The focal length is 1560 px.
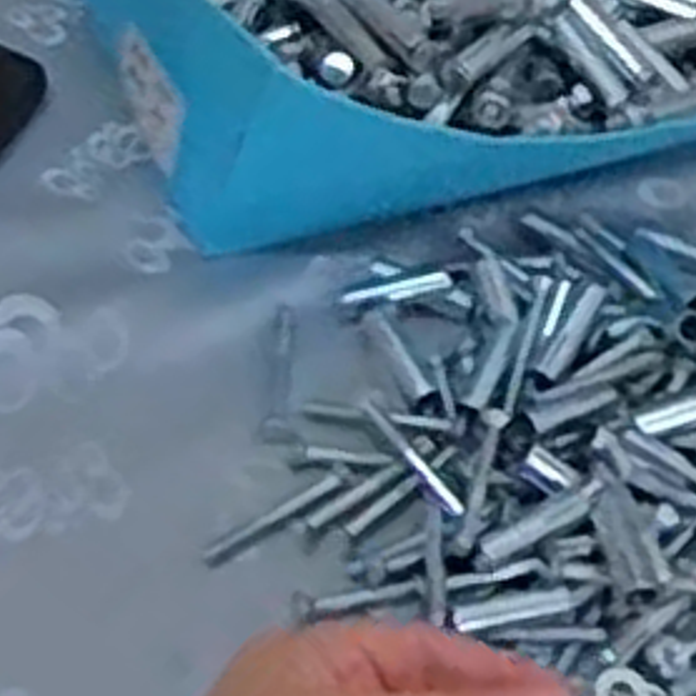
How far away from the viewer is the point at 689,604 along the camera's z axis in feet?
1.723

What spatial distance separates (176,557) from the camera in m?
0.511

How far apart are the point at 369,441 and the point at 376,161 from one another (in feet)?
0.323

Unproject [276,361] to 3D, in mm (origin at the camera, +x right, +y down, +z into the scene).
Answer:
(-25, 5, 559)

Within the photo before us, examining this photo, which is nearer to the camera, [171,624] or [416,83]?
[171,624]

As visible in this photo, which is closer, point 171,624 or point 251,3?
point 171,624

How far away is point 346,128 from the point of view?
0.539 meters

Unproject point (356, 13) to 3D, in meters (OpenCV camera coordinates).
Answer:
(0.004, -0.124, 0.575)

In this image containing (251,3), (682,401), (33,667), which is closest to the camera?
(33,667)

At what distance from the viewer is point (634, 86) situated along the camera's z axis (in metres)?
0.575

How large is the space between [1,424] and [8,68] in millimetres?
161

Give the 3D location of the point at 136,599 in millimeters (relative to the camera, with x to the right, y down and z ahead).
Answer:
(-67, 79, 501)

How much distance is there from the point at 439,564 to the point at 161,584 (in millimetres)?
89

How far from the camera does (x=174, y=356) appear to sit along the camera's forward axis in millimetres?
558

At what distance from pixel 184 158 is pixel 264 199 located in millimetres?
34

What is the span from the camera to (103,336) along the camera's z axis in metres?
0.557

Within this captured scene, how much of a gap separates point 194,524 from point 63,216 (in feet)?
0.450

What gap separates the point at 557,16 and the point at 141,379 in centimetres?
20.1

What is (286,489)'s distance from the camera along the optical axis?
1.738 ft

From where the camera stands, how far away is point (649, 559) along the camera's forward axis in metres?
0.511

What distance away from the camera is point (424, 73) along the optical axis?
55.6 centimetres

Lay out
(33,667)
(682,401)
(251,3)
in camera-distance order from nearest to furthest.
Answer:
1. (33,667)
2. (682,401)
3. (251,3)
